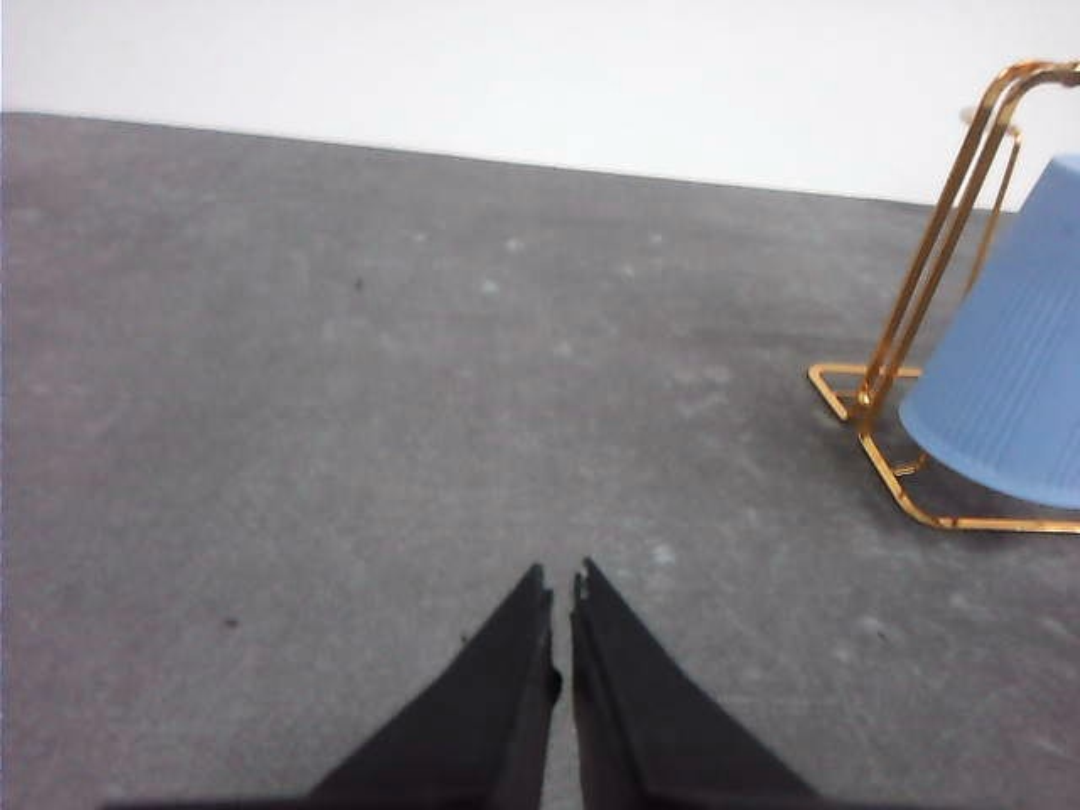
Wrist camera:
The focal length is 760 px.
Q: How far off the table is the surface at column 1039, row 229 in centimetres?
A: 13.2 cm
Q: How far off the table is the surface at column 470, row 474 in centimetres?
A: 0.0 cm
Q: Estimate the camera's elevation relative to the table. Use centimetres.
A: 20.5 cm
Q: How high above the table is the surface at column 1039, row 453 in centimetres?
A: 6.1 cm
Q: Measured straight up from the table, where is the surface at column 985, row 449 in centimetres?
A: 5.5 cm
